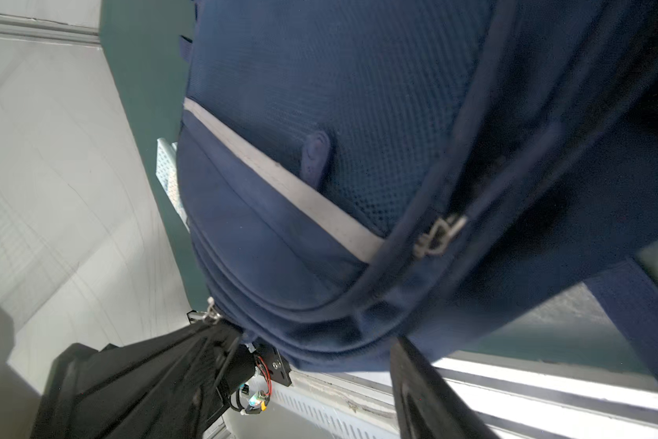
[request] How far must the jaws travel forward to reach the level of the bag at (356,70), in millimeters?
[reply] 44 mm
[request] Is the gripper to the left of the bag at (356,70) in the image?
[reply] yep
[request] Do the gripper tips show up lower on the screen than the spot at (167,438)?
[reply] nope
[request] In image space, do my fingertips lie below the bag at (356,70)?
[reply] yep
